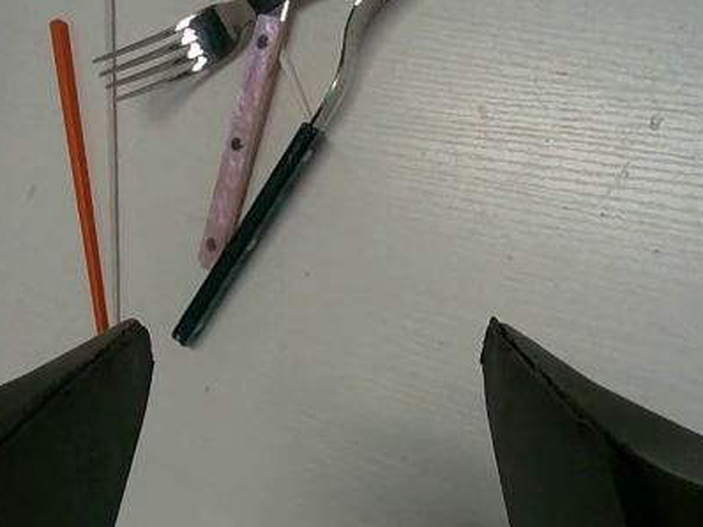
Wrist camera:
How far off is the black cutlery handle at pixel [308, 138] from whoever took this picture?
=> 11.4 inches
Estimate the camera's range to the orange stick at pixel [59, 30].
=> 13.9 inches
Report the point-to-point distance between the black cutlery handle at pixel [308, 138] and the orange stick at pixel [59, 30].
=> 6.3 inches
